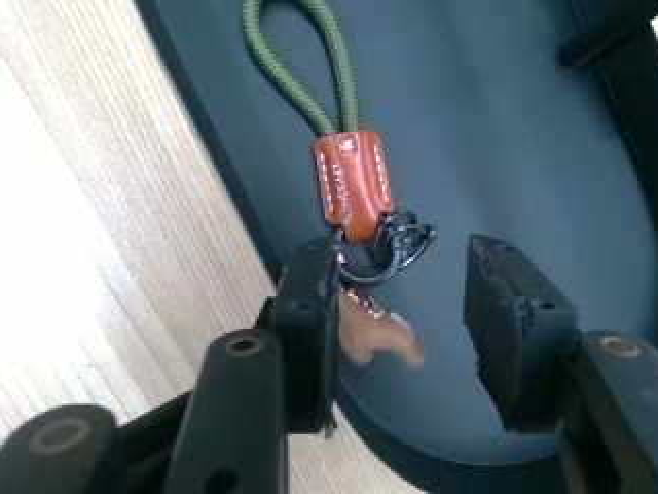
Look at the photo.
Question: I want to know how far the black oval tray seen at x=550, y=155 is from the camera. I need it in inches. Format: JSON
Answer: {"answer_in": 6.9}

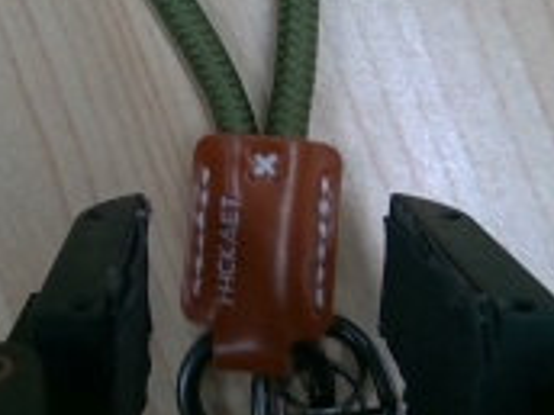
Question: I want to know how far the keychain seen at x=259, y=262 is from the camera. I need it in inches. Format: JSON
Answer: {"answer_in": 4.5}

